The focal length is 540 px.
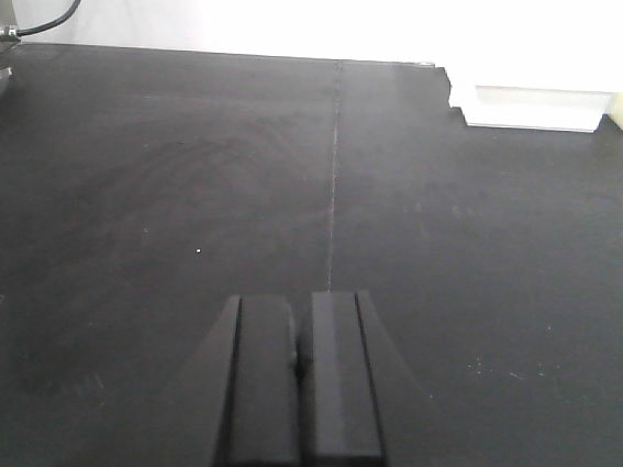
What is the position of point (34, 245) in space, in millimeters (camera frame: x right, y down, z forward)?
(-195, 8, 383)

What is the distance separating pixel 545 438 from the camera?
277 mm

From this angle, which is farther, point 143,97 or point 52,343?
point 143,97

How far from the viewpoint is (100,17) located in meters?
0.736

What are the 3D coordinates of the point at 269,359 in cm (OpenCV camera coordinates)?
(-0.7, 2.1, 9.3)

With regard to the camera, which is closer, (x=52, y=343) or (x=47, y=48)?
(x=52, y=343)

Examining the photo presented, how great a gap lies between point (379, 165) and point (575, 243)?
0.171 m

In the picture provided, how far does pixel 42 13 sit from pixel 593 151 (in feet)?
2.324

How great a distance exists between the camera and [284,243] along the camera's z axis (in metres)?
0.397

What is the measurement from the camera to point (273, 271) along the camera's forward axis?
1.217ft

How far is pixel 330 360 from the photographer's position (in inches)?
3.58

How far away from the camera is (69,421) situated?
0.274 m

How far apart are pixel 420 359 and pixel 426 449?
0.251 m

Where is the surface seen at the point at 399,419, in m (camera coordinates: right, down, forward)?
(0.012, 0.025, 0.077)

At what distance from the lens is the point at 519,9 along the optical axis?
2.251ft

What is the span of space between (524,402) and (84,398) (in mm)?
227

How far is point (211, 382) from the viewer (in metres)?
0.084

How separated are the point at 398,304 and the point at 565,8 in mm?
538

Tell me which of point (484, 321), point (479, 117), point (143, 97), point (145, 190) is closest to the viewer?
point (484, 321)

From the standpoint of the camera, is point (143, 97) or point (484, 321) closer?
point (484, 321)

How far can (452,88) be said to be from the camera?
604mm

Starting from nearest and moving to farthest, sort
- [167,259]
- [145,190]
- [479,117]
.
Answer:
[167,259] < [145,190] < [479,117]

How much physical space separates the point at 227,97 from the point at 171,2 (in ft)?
0.674
